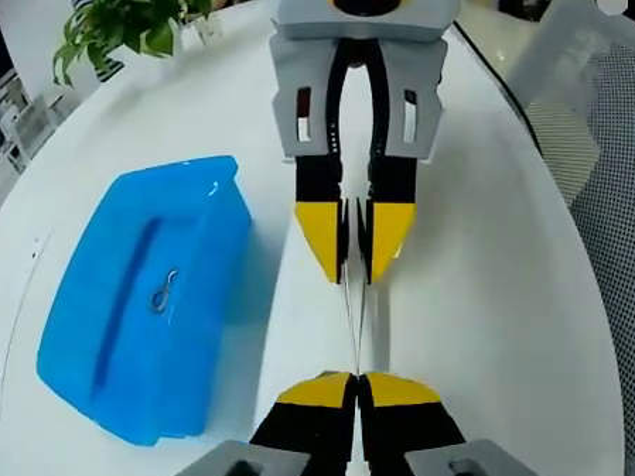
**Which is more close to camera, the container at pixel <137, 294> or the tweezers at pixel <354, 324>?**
the tweezers

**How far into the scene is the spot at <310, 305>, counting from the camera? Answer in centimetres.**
approx. 16.6 cm

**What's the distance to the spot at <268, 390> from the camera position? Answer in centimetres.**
approx. 14.1 cm

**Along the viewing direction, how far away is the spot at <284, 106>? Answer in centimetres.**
approx. 13.3 cm

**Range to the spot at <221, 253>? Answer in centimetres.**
approx. 16.7 cm

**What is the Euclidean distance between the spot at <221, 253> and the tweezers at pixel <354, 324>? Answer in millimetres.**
approx. 85 mm

